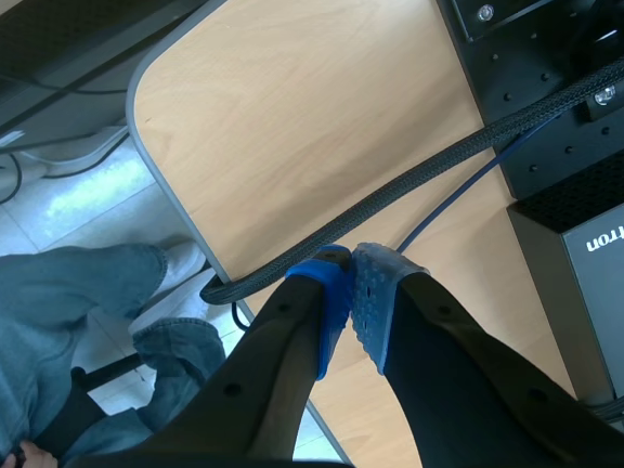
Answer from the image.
Out of pixel (111, 111) and pixel (504, 439), the one further from the camera is pixel (111, 111).
Between pixel (107, 275) and pixel (561, 381), the greater distance from the camera belongs to pixel (107, 275).
Pixel (555, 268) is at a depth of 12.4 inches.
